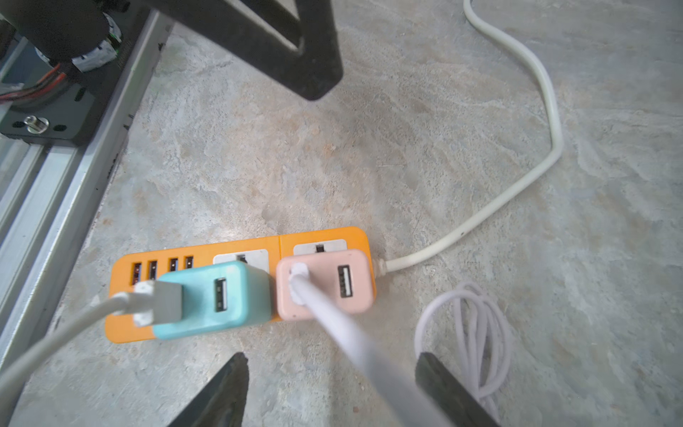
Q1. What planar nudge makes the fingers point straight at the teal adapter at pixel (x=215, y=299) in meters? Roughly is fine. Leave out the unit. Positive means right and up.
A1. -0.05, 0.02

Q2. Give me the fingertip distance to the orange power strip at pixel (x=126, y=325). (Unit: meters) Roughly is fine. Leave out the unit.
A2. 0.13

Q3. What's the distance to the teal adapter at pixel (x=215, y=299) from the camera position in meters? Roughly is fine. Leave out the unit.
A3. 0.10

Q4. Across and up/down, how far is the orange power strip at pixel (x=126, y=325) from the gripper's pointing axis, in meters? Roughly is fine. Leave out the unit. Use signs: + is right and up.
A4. -0.12, -0.02

